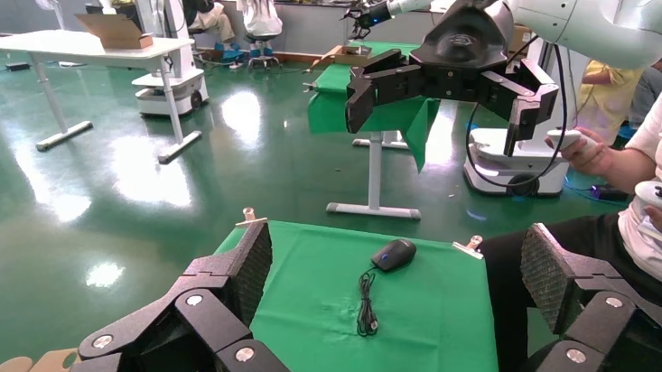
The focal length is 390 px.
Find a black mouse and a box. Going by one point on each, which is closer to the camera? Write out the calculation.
Black mouse: pixel (395, 255), depth ≈ 81.8 cm
Box: pixel (120, 36), depth ≈ 242.8 cm
Comparison: 81.8 < 242.8
Answer: black mouse
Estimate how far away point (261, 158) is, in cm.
275.5
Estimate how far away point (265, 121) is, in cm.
332.6
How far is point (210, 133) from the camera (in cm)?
306.9
